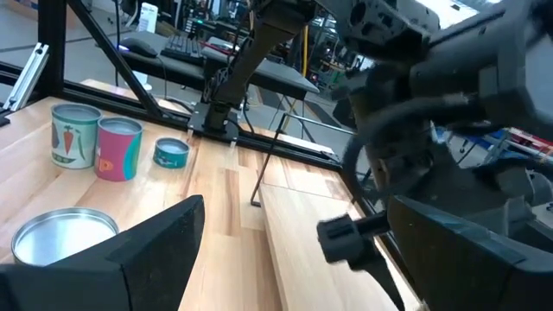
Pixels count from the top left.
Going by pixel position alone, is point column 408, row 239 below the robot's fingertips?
Yes.

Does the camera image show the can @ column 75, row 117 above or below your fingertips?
The can @ column 75, row 117 appears above the fingertips in the camera image.

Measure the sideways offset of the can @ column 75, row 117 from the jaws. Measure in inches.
I'd say 12.1 inches to the left.

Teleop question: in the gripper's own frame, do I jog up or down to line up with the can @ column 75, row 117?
Move the gripper down.

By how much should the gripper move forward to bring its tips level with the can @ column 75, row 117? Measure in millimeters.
The can @ column 75, row 117: 310 millimeters.

